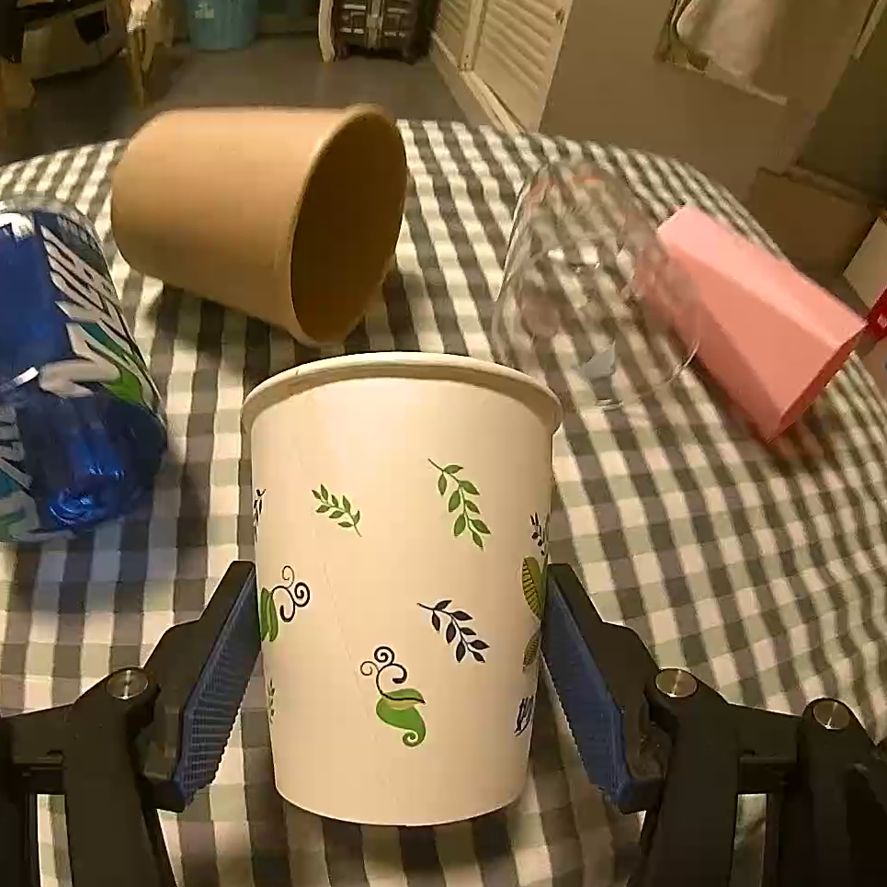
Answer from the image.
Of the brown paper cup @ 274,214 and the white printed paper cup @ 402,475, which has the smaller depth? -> the white printed paper cup
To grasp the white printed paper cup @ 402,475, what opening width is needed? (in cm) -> ~5.0 centimeters
